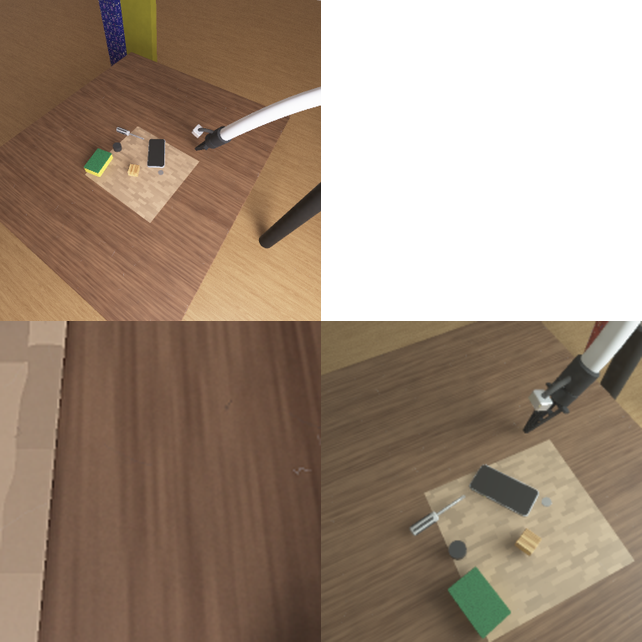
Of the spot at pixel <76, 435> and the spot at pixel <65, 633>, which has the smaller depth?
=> the spot at pixel <65, 633>
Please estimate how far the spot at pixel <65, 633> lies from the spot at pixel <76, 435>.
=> approximately 2.2 in
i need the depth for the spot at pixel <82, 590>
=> approximately 5.2 in
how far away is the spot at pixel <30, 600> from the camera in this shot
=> approximately 5.1 in
